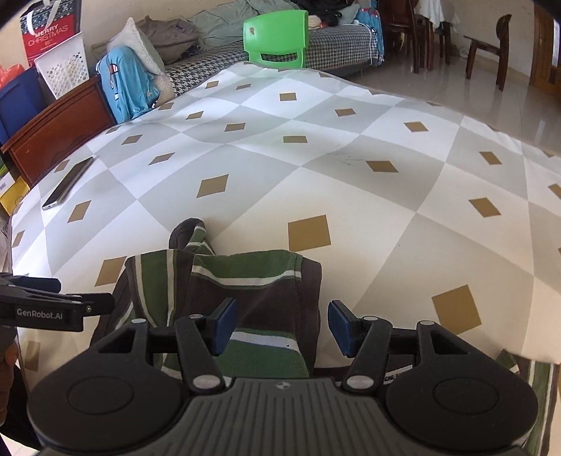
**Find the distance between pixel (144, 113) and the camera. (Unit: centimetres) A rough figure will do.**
68 centimetres.

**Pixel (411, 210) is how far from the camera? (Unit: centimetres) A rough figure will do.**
27 centimetres.

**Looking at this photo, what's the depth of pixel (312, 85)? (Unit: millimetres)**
645 millimetres.

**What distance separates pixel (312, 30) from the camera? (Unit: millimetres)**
1116 millimetres.

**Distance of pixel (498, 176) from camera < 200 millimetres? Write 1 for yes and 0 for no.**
0

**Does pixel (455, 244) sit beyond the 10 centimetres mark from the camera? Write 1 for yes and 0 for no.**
1

